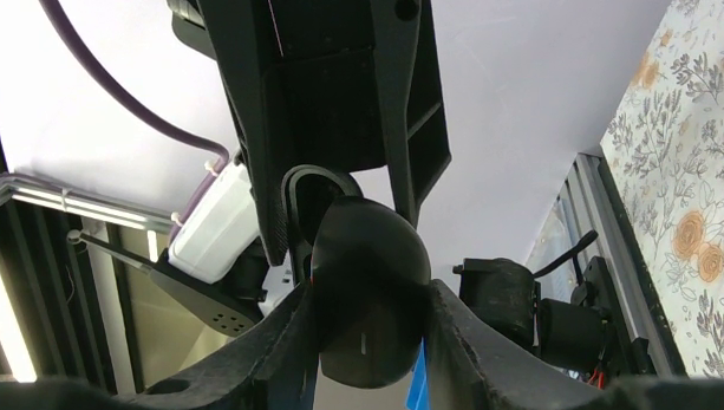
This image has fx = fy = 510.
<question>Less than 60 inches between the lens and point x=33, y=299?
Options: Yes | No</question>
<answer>No</answer>
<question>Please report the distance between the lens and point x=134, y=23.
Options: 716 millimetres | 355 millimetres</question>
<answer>716 millimetres</answer>
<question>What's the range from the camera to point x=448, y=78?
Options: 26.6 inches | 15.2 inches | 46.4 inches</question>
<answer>26.6 inches</answer>
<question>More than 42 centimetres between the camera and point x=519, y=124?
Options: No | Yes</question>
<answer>Yes</answer>
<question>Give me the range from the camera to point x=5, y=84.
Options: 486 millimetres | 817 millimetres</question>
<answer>817 millimetres</answer>
